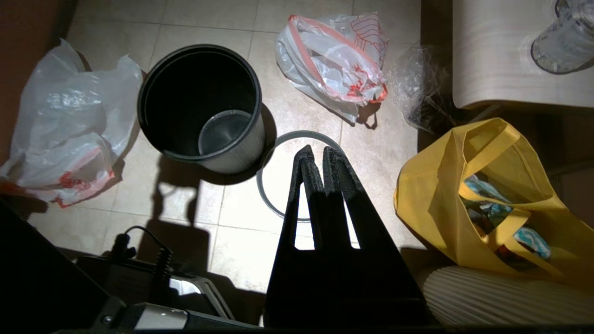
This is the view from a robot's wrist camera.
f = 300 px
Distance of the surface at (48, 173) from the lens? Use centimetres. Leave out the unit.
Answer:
71.6
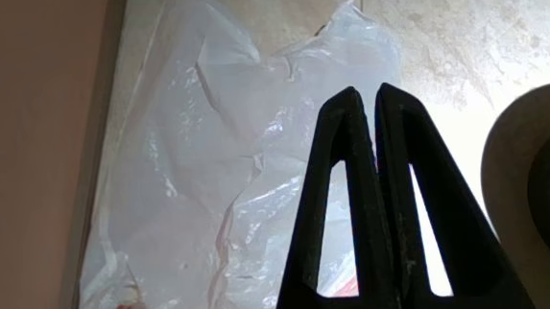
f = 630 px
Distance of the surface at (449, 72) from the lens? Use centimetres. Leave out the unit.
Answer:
78.5
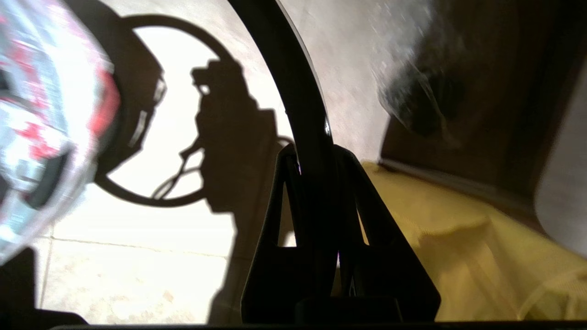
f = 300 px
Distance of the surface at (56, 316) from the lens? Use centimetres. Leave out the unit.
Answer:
47.8
